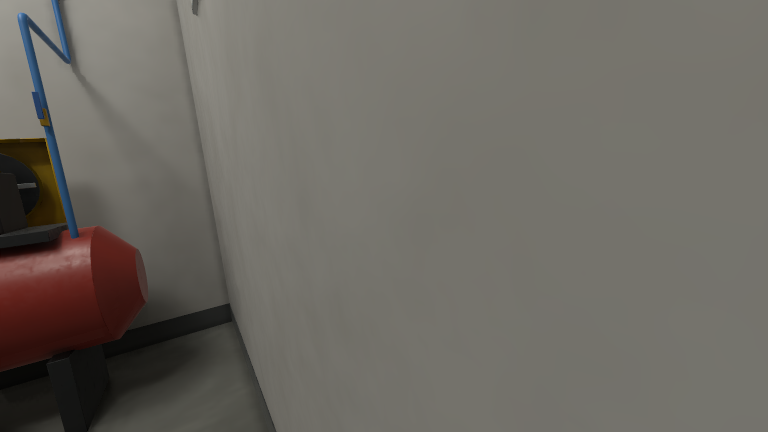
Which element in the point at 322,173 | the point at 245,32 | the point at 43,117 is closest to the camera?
the point at 322,173

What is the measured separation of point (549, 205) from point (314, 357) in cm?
41.0

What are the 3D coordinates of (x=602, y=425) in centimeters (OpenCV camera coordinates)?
(7.7, 7.3, 11.4)

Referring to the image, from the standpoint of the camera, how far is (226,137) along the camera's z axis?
87.3 centimetres

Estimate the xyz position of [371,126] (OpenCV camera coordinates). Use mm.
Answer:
(-8, -59, 216)

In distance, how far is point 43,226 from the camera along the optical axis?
1.317 m

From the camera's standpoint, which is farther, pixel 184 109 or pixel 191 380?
pixel 184 109

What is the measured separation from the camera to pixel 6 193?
1.197 metres

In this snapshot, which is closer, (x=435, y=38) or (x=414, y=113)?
(x=435, y=38)

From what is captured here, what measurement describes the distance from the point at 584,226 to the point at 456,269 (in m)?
0.070

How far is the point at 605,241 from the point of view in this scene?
0.104 meters

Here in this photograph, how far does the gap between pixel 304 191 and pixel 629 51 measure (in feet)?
1.035

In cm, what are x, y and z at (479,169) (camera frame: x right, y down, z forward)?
(4.2, -2.0, 14.3)

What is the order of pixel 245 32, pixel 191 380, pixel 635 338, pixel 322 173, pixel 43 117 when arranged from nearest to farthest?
1. pixel 635 338
2. pixel 322 173
3. pixel 245 32
4. pixel 43 117
5. pixel 191 380

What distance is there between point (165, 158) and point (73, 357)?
1.036m

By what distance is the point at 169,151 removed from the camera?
1813 millimetres

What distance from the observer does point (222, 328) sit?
1961 millimetres

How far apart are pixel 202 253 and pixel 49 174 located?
756mm

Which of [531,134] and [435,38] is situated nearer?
[531,134]

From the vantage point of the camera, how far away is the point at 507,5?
119mm

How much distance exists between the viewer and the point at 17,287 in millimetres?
1073

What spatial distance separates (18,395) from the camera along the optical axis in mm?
1483

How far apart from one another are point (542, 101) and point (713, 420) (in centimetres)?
10.4
